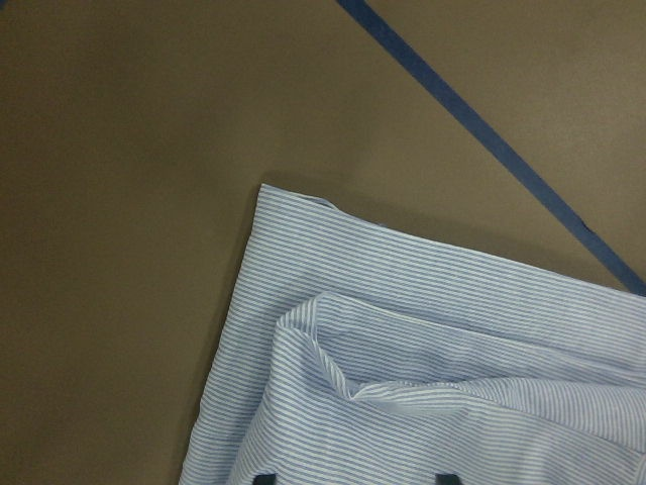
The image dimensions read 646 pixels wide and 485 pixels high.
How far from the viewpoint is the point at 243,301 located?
9.64 inches

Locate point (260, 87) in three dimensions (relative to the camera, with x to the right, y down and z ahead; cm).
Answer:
(-3.1, -7.9, 23.4)

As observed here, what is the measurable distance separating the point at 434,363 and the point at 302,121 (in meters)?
0.152

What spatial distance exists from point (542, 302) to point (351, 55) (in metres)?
0.172

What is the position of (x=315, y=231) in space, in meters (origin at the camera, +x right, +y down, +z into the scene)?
(-0.004, -0.007, 0.243)

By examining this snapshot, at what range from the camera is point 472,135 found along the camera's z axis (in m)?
0.253

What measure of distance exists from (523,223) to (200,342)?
18.9 cm

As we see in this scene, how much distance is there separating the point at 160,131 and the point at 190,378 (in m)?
0.128

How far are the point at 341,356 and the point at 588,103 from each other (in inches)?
7.68

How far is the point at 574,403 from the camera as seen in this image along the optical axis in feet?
0.905

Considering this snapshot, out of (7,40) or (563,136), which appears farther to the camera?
(563,136)

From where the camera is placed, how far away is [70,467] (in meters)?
0.247

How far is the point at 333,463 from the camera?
238 millimetres

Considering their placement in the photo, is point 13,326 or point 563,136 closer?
point 13,326

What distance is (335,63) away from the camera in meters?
0.238

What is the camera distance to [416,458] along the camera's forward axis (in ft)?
0.839

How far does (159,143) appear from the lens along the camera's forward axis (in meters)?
0.231

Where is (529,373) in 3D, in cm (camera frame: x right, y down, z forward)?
(12.1, 7.5, 27.6)

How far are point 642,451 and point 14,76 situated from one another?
39.7 centimetres

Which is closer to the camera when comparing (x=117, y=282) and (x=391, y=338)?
(x=117, y=282)

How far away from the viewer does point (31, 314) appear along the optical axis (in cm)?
23.4
